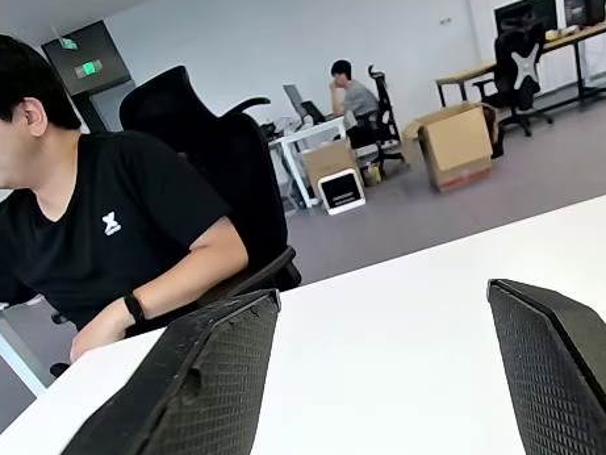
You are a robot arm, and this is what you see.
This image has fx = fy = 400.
Prompt: Say the depth of pixel x=5, y=216.
Response: Approximately 954 mm.

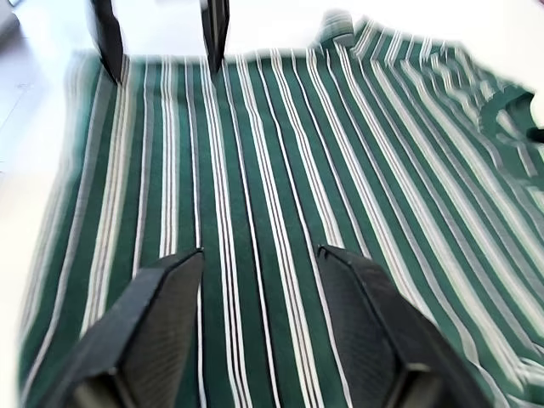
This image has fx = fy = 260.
Prompt: Say the depth of pixel x=392, y=85.
Response: Approximately 302 mm.

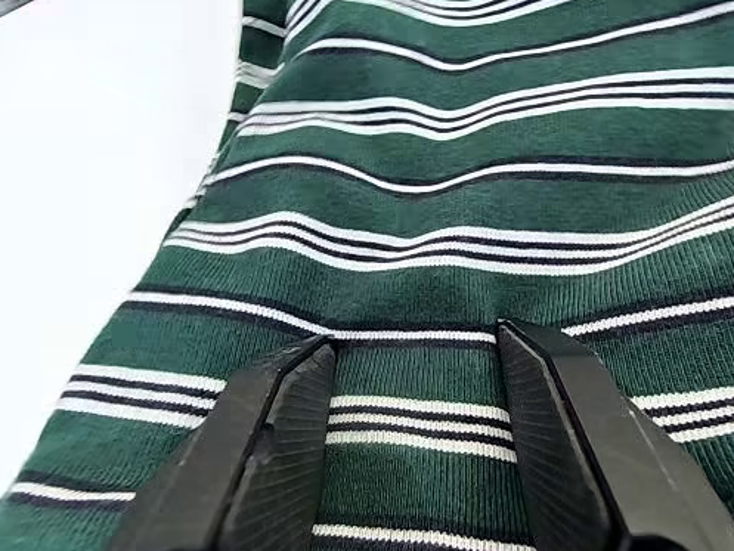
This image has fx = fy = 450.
Prompt: Say the depth of pixel x=718, y=178.
Response: Approximately 108 mm.

